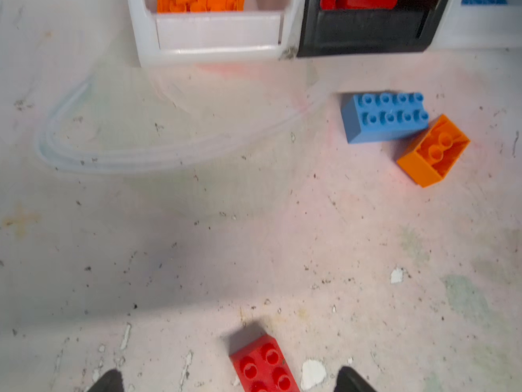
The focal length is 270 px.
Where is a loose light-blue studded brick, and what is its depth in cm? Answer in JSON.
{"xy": [384, 116], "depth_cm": 21.6}
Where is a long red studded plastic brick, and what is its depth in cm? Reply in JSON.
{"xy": [272, 390], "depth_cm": 16.8}
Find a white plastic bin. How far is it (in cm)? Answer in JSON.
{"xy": [220, 32], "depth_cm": 19.0}
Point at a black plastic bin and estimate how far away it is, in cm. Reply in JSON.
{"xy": [362, 32], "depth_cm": 21.2}
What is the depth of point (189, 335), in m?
0.184
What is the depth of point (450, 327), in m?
0.213
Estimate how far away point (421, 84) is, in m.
0.257
